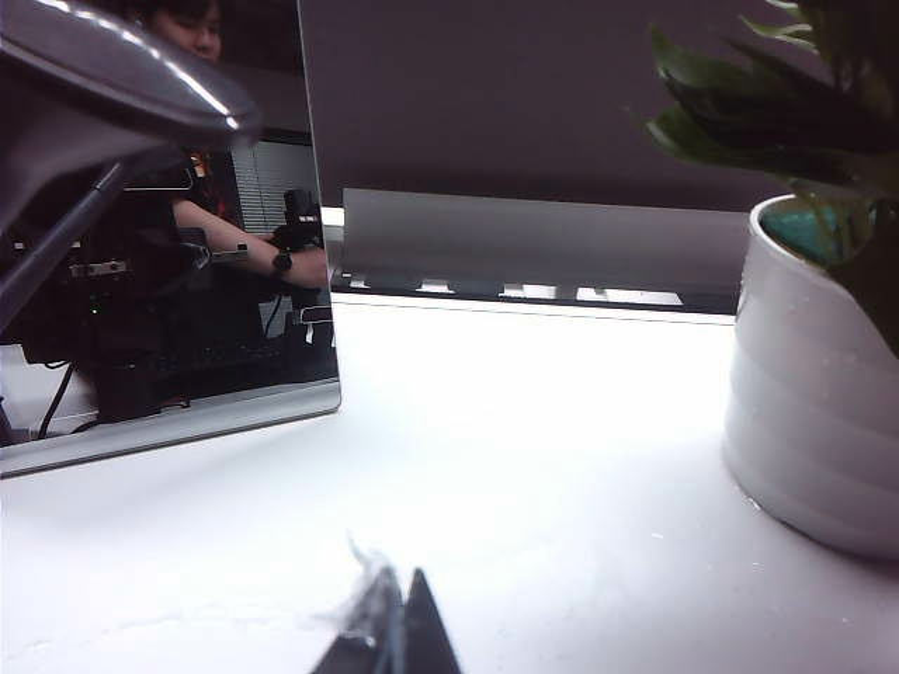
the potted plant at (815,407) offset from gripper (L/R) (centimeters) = 15.8 right
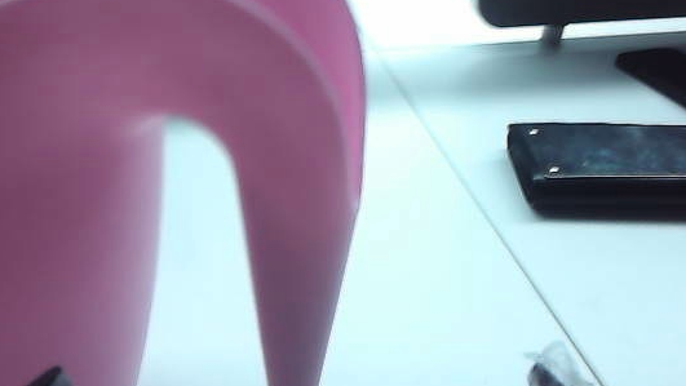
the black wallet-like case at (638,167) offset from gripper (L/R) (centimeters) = 19.4 right
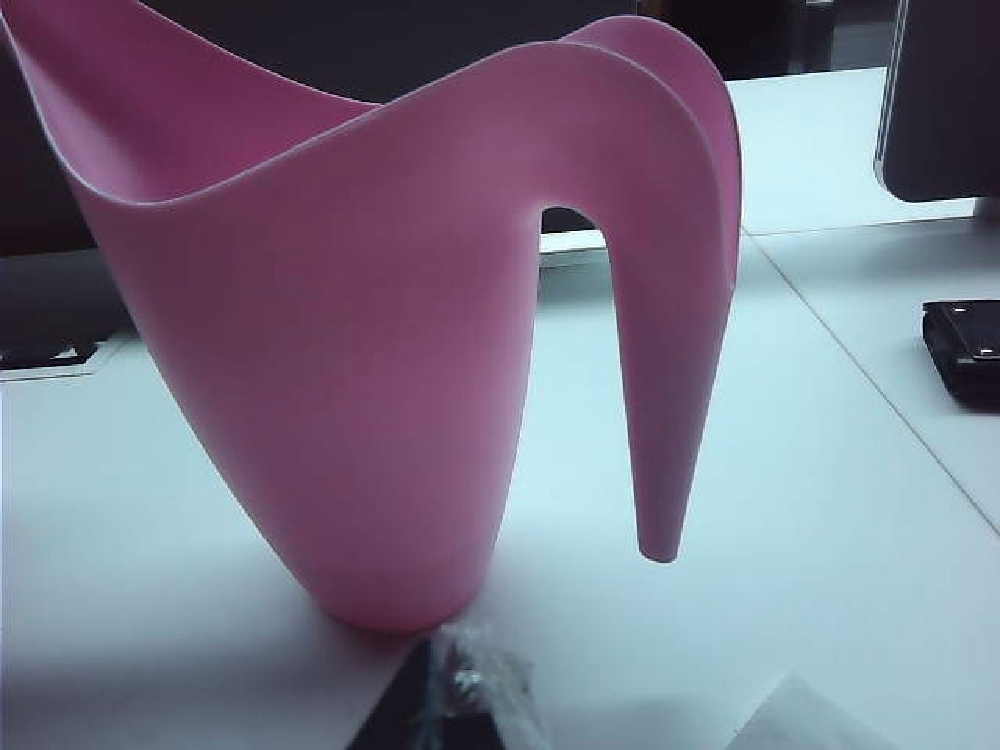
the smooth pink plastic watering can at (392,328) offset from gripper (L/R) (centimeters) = 2.4 left
